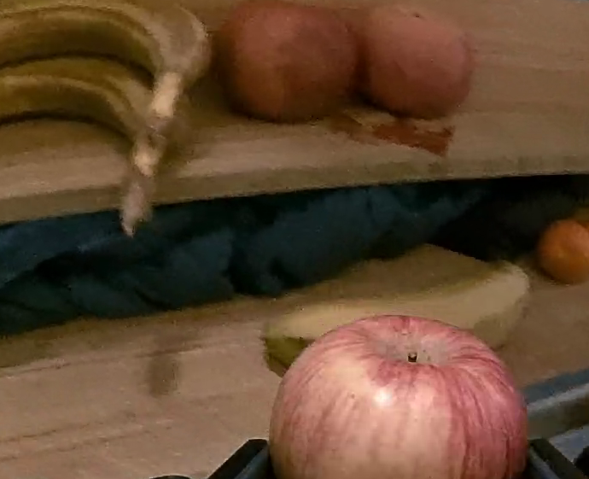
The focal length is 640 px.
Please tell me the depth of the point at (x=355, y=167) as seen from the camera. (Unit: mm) 284 mm.
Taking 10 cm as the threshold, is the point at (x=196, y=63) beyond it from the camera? Yes.
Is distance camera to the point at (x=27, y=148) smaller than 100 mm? No.
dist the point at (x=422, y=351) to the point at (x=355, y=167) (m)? 0.156 m.
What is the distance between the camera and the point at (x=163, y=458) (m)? 0.217 m.
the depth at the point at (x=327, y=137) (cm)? 30.2 cm.
